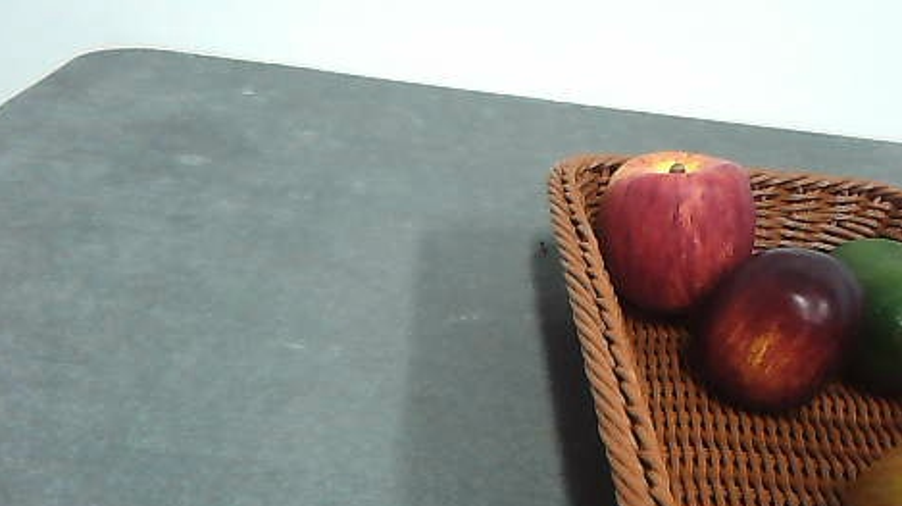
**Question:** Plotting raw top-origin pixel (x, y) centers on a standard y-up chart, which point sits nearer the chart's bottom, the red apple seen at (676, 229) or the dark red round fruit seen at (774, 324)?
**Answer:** the red apple

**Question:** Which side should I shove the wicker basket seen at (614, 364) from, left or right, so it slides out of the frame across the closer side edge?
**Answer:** left

